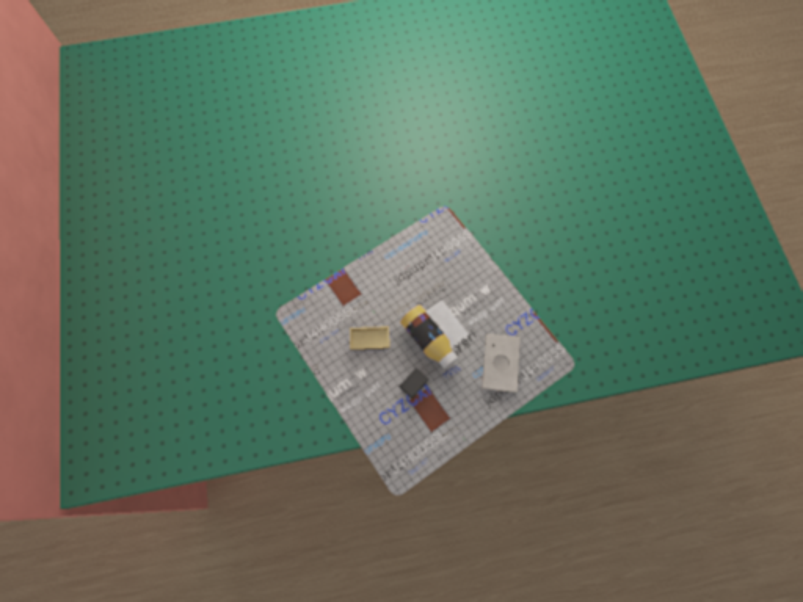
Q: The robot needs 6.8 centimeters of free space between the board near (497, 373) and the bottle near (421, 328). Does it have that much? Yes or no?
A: No
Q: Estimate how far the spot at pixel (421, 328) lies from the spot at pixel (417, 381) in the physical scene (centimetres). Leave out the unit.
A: 8.9
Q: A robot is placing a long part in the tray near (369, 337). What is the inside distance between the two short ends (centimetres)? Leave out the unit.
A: 6.2
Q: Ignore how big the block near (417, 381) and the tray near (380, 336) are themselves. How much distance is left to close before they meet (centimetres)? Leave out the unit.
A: 5.9
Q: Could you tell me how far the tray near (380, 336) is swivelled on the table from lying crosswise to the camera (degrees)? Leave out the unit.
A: 3
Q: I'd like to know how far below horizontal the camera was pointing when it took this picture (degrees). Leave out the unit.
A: 71
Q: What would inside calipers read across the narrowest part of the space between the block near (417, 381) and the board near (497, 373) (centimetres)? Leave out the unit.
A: 9.2
